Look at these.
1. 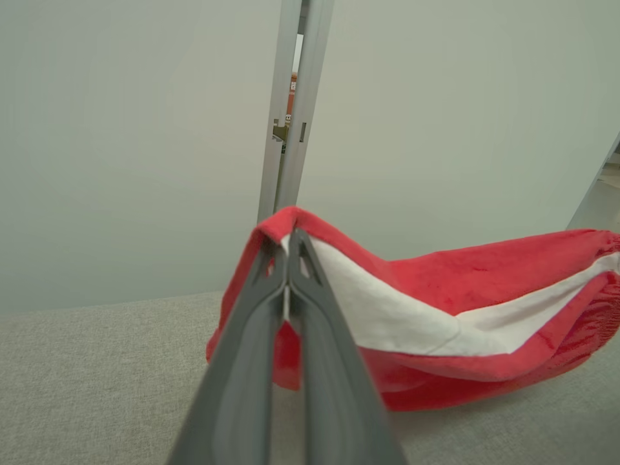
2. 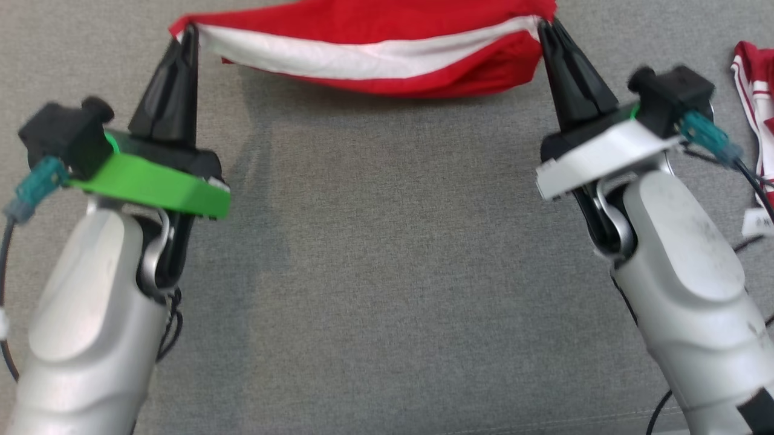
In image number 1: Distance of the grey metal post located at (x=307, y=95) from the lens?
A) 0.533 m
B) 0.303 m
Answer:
A) 0.533 m
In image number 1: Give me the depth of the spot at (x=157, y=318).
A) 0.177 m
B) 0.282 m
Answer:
B) 0.282 m
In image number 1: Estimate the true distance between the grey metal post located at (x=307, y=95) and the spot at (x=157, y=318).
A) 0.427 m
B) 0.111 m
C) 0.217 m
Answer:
A) 0.427 m
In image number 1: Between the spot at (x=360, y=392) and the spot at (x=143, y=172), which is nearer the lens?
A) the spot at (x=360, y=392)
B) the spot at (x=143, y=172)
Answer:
A) the spot at (x=360, y=392)
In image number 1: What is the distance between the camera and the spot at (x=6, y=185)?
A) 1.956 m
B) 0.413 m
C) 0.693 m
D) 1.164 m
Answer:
B) 0.413 m
